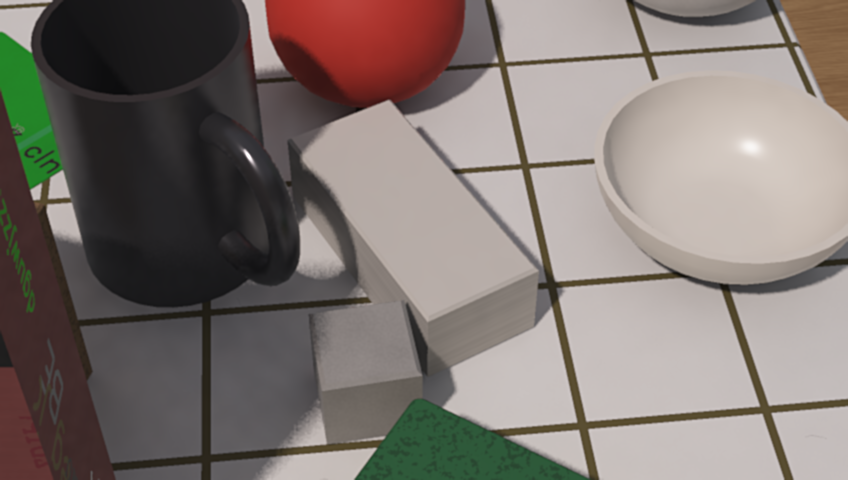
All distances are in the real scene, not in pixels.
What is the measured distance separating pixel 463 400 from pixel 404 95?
0.131 metres

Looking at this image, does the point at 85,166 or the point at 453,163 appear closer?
the point at 85,166

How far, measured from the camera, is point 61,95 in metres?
0.411

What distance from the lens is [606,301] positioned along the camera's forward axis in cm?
47.4

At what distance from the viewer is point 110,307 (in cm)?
47.2

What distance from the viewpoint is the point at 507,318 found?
1.485ft

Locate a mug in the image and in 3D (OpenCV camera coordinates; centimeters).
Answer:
[165, 147], at (-7.8, -2.8, 41.9)

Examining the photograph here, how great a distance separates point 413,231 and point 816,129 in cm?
15.5

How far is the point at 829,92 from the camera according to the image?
1.526 meters

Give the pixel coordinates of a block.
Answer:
(413, 234)

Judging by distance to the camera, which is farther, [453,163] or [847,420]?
[453,163]

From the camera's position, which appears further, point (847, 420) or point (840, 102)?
point (840, 102)

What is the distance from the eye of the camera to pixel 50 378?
1.056ft

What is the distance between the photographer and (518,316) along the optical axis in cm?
45.6

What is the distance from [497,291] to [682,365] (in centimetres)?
6.8

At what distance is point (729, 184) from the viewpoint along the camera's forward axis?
50.6 cm

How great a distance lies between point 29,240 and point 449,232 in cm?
17.7

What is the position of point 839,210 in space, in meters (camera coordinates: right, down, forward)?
(0.144, -0.010, 0.480)

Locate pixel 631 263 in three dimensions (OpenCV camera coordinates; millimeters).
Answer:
(73, 8, 486)
